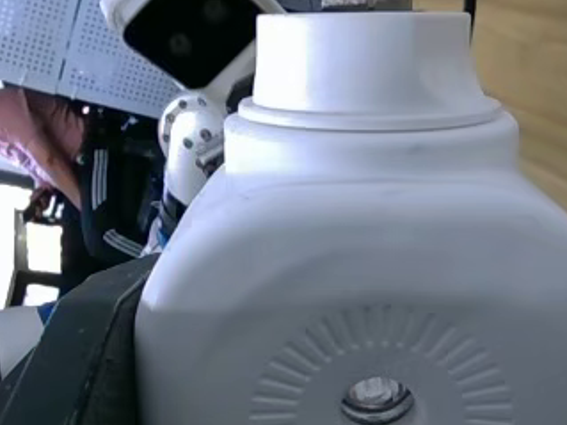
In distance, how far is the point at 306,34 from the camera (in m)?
0.078

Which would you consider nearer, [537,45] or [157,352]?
[157,352]

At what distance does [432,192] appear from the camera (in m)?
0.073

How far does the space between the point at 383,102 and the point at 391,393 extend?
0.112 ft

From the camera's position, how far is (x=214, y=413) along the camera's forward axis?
78 mm

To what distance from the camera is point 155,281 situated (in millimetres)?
77

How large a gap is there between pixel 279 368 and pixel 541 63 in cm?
46.4

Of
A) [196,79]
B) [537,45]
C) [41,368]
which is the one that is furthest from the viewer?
[537,45]

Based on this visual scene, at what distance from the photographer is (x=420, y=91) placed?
7.7 cm

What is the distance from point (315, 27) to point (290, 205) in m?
0.020

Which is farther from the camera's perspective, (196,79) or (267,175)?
(196,79)

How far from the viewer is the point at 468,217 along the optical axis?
72mm

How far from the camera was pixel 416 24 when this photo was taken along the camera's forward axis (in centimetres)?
7.5

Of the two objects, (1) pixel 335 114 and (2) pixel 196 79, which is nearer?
(1) pixel 335 114

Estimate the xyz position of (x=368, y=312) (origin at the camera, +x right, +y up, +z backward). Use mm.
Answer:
(9, -11, -74)

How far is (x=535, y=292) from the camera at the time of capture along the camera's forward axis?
0.072 meters

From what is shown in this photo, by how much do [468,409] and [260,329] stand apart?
0.99 inches

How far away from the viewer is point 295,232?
7.2cm

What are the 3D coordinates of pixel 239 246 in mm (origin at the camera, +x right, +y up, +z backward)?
(-5, -4, -73)

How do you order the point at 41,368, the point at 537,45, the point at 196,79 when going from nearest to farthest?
the point at 41,368, the point at 196,79, the point at 537,45

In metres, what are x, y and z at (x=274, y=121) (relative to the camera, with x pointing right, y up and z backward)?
(-0.001, 0.010, -0.080)

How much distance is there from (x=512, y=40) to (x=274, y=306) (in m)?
0.493
